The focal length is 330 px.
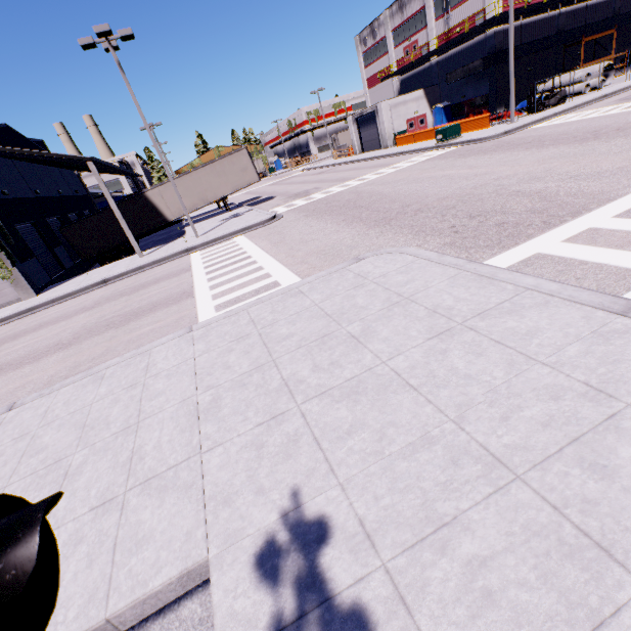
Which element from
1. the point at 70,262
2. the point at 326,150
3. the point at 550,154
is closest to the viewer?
the point at 550,154

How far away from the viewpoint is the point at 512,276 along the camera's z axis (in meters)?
5.23

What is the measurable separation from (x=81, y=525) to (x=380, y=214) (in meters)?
12.2

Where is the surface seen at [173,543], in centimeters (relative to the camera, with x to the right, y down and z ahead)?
(-127, 204, 291)

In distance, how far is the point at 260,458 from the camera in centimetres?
349

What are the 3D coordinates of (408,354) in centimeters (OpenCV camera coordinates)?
(122, 51, 431)

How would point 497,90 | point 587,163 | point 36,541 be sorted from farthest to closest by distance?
1. point 497,90
2. point 587,163
3. point 36,541

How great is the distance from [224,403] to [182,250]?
14.7 metres

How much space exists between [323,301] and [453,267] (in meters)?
2.54

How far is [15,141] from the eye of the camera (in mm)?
24123

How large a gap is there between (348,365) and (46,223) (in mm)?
27957

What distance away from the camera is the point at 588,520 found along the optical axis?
7.28ft

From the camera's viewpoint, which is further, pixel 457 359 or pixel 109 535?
pixel 457 359

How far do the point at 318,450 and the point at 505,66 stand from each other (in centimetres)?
4350

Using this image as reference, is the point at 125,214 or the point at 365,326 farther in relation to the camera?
the point at 125,214

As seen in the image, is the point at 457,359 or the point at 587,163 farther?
the point at 587,163

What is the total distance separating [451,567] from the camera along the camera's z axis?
7.24 ft

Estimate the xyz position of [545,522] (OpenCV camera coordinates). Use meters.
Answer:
(1.60, 1.44, 2.28)

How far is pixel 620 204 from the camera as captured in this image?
7.19 m

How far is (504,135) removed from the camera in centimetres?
2155

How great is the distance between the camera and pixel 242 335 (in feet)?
20.4

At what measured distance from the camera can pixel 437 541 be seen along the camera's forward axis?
236 cm

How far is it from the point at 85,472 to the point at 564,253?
8.28 metres
